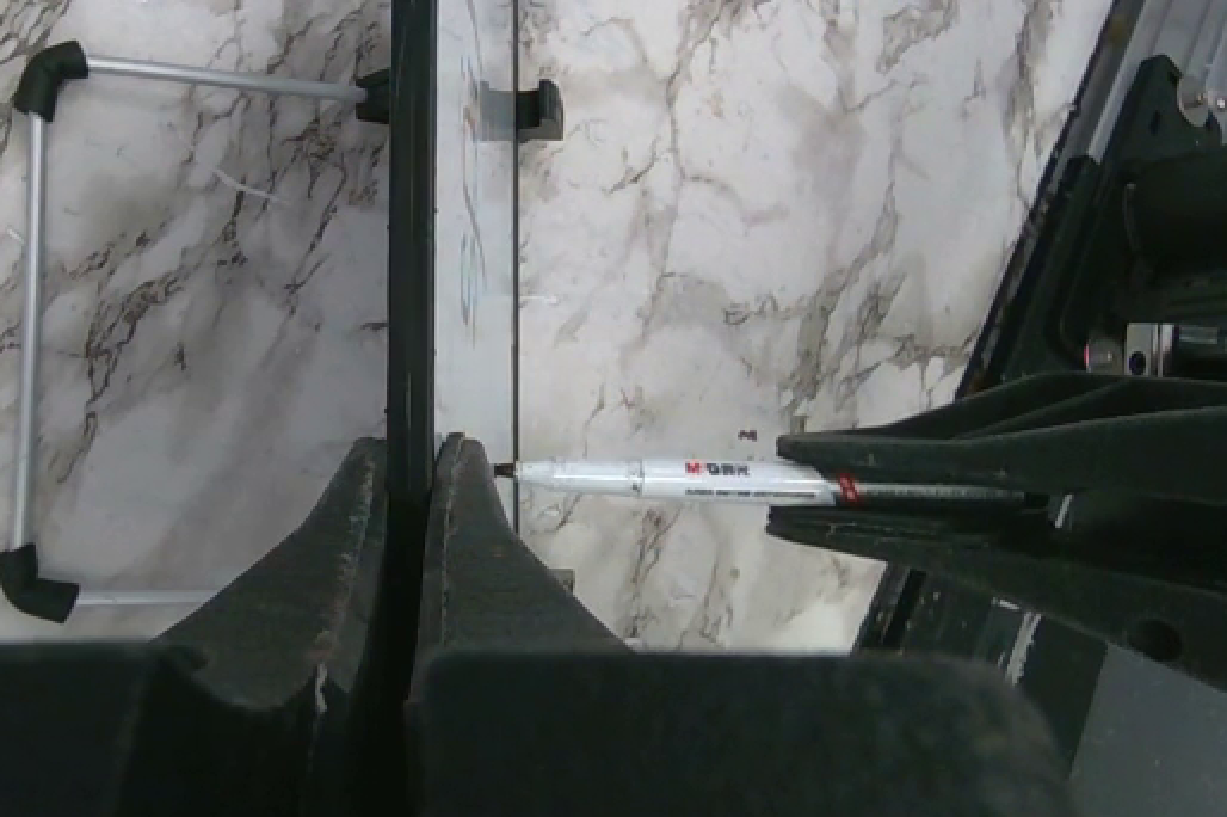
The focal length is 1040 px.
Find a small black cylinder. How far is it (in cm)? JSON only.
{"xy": [1199, 223], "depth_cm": 49.0}
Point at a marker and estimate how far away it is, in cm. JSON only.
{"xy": [791, 481], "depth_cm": 23.5}
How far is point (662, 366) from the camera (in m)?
0.39
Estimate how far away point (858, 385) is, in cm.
43.6
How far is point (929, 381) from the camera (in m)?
0.46
